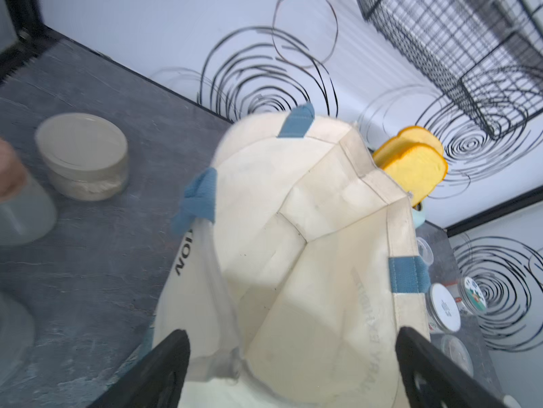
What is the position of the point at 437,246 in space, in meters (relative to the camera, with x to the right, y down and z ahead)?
(0.539, 0.129, 0.690)

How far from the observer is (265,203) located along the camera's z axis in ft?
1.132

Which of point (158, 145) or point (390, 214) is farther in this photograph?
point (158, 145)

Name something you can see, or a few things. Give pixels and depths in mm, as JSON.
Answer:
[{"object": "tan lid", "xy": [81, 149], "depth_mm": 280}]

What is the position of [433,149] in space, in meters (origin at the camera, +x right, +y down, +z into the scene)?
(0.259, -0.081, 0.343)

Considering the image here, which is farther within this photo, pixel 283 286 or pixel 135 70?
pixel 135 70

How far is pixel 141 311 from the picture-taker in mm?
295

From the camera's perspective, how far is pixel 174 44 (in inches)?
17.76

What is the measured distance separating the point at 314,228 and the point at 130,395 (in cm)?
34.8

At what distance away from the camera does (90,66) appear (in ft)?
1.375

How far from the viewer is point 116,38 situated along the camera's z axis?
452 mm

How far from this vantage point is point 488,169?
1.890 feet

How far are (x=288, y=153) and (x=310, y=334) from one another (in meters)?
0.220

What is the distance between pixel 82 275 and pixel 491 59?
2.356 feet

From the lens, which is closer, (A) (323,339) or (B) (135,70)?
(A) (323,339)

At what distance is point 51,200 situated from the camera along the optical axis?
0.289 m

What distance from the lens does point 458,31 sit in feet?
1.151

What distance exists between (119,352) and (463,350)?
1.987ft
